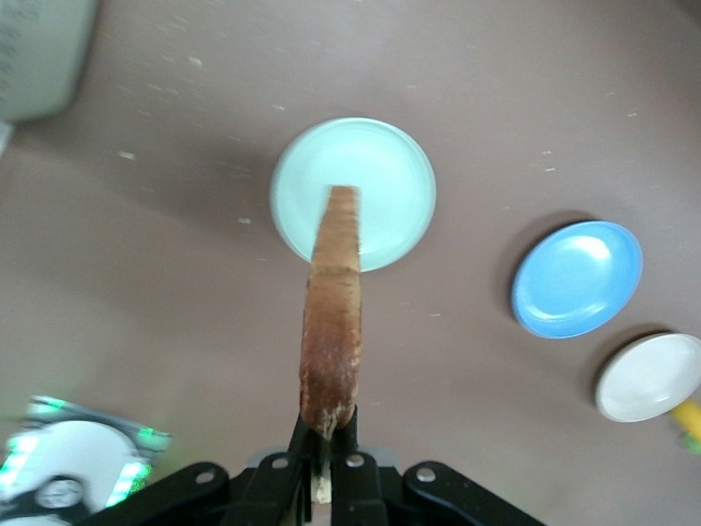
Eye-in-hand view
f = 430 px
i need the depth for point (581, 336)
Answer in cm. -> I'd estimate 70.9cm.
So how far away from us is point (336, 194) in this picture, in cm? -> 19.9cm, roughly.
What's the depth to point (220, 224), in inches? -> Roughly 21.4in.
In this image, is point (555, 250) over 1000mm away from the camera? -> no
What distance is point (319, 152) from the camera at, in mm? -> The depth is 510mm.
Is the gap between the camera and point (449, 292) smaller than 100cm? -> yes
